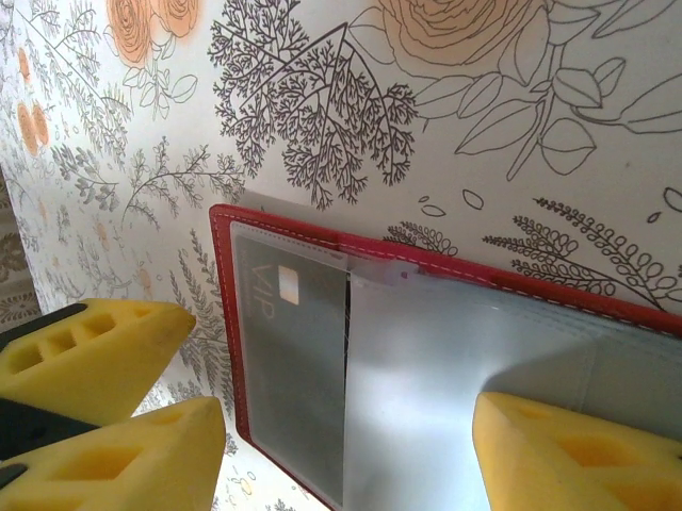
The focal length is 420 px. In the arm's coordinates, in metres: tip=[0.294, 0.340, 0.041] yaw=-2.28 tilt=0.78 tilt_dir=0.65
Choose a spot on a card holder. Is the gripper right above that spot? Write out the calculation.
Card holder: pixel (533, 282)
Spot straight below the gripper: (397, 380)
Gap right in the image: about 0.027 m
Gap up in the image: about 0.031 m
Image right, in the arm's axes = (cos(yaw), sin(yaw)) = (cos(-2.28), sin(-2.28)) = (-0.651, -0.759)
Image up, in the arm's axes = (-sin(yaw), cos(yaw)) = (0.759, -0.651)
Move = gap right * image right + gap up * image up = 0.027 * (-0.651, -0.759) + 0.031 * (0.759, -0.651) = (0.006, -0.041) m
New position = tip + move = (0.294, 0.340) + (0.006, -0.041) = (0.300, 0.299) m
Distance to move = sqrt(0.006^2 + (-0.041)^2) = 0.041 m
Lined up (within 0.02 m)? 0.041 >= 0.02, so no
